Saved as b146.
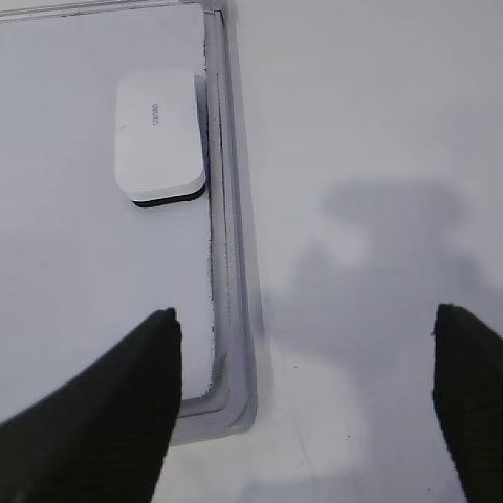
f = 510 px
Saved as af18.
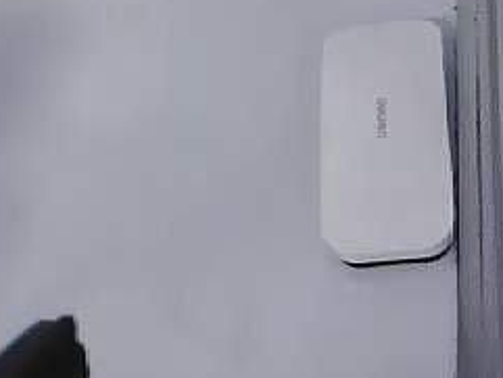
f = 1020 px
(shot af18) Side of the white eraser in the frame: right.
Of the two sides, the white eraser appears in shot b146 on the left.
